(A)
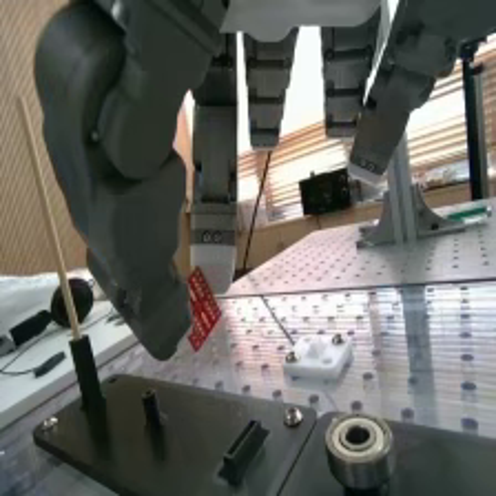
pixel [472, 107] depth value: 1.53m.
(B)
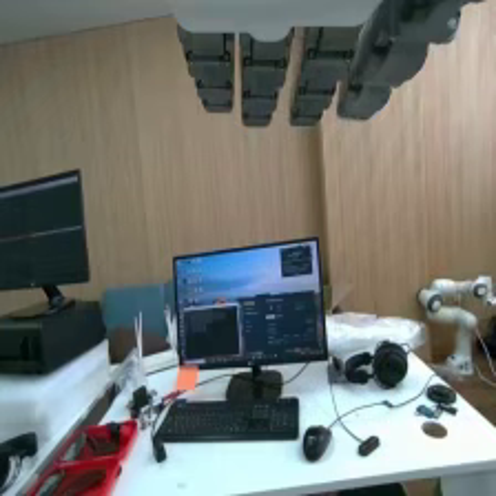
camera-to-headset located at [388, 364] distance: 1.02m.
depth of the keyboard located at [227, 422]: 0.95m.
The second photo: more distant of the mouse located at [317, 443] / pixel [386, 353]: Pixel [386, 353].
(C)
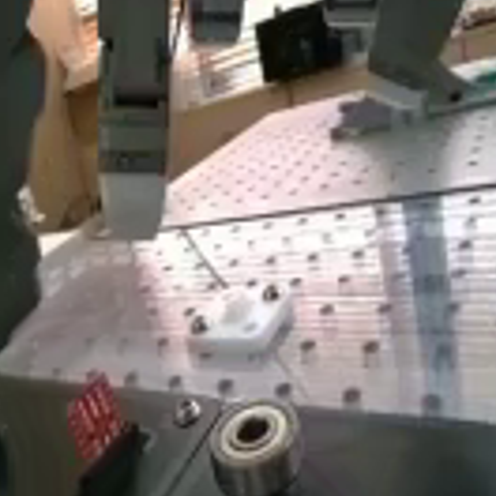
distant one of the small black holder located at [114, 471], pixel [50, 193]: Pixel [50, 193].
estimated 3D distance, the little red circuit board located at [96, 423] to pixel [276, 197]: 0.26m.
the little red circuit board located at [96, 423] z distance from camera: 0.17m.
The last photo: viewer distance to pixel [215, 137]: 2.96m.
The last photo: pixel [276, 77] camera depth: 2.64m.
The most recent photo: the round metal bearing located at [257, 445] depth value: 0.13m.
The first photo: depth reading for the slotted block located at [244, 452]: 0.14m.
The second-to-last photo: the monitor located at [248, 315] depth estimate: 1.10m.
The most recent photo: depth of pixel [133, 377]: 0.23m.
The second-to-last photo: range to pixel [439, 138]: 2.63m.
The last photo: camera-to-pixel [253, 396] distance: 0.19m.
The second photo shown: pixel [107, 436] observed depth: 0.95m.
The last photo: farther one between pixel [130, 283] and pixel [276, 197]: Pixel [276, 197].
